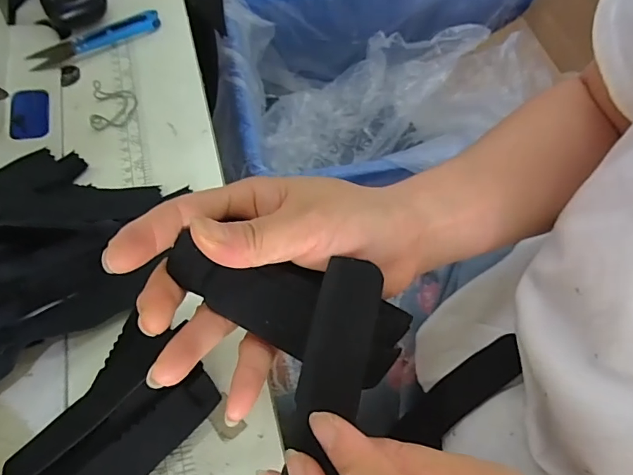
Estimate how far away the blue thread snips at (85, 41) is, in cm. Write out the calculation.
Opposite edges: (31, 68), (160, 21)
Real size ~ 11.8 cm
Apparent size = sqrt((160 - 31)**2 + (68 - 21)**2) = 137 px
Focal length ~ 470 px
Distance = focal length * real size / apparent size = 470 * 11.8 / 137 = 40.5 cm
